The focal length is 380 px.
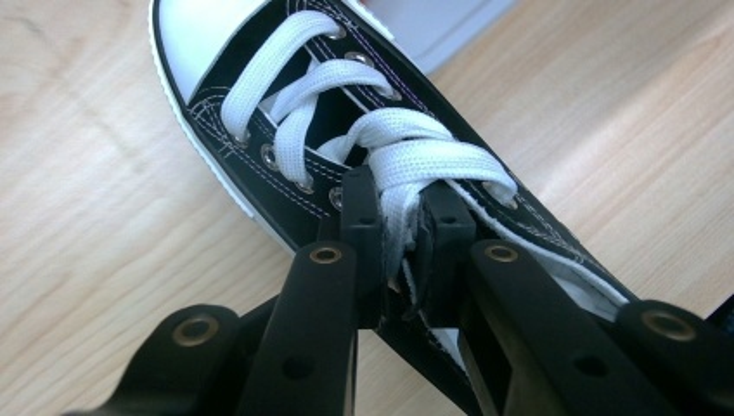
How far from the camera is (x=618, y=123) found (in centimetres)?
22.0

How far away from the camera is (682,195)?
0.727ft

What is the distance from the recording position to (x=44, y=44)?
0.20 metres

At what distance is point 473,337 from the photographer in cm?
8.0

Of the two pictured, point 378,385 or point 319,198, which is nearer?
point 319,198

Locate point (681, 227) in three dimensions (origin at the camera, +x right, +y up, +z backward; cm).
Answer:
(18.8, -1.2, -22.1)

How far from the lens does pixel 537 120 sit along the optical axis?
0.711 feet

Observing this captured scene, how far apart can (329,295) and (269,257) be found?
0.484 feet

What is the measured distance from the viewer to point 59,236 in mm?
202

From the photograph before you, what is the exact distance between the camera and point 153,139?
20.5cm

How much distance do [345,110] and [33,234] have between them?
0.19 m

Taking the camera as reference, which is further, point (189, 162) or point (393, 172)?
point (189, 162)

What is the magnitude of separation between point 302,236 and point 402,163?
48 millimetres

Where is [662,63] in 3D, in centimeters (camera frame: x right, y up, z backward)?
(17.7, 8.6, -22.2)

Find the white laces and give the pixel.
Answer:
(416, 165)

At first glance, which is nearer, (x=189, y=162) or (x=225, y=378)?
(x=225, y=378)

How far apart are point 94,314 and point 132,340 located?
0.082 feet

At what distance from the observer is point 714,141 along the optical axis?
0.22 metres
